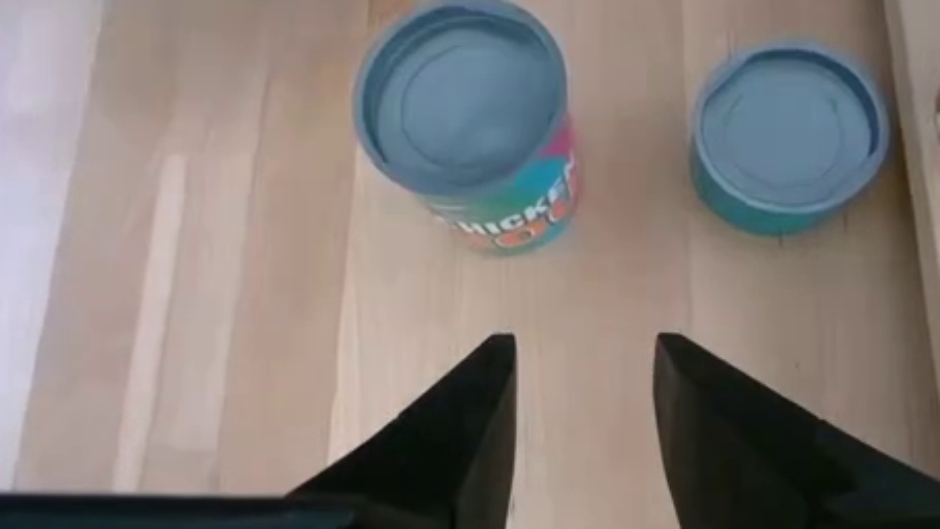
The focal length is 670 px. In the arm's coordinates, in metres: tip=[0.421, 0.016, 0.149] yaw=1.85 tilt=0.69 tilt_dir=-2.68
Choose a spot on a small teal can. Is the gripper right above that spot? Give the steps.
Small teal can: at (792, 122)
Going straight down, the gripper lands at: (607, 420)
Offset right in the picture: about 0.071 m
Offset up in the picture: about 0.098 m
Picture right, in the arm's axes = (cos(yaw), sin(yaw)) = (cos(1.85), sin(1.85)) = (-0.276, 0.961)
Picture up, in the arm's axes = (-sin(yaw), cos(yaw)) = (-0.961, -0.276)
Move = offset right * picture right + offset up * picture up = 0.071 * (-0.276, 0.961) + 0.098 * (-0.961, -0.276) = (-0.114, 0.041) m
Goal = tip + move = (0.421, 0.016) + (-0.114, 0.041) = (0.307, 0.057) m
Distance to move = sqrt((-0.114)^2 + 0.041^2) = 0.121 m
Lined up (within 0.02 m)? 0.121 >= 0.02, so no
